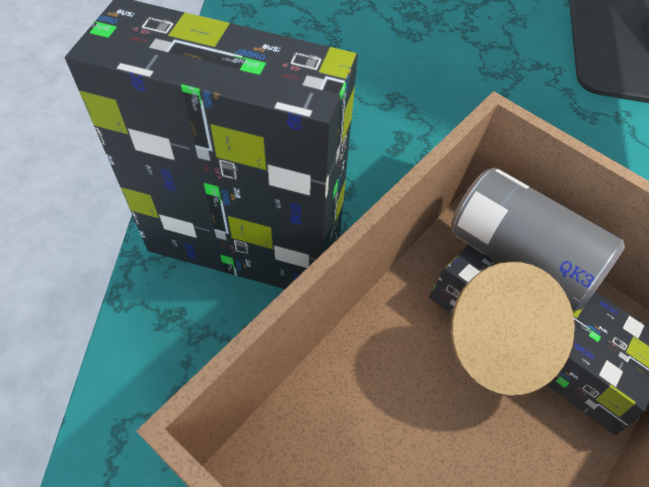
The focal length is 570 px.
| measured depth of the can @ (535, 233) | 426 mm |
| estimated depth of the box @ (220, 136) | 361 mm |
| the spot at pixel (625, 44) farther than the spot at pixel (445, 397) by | 244 mm |
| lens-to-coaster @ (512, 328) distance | 406 mm |
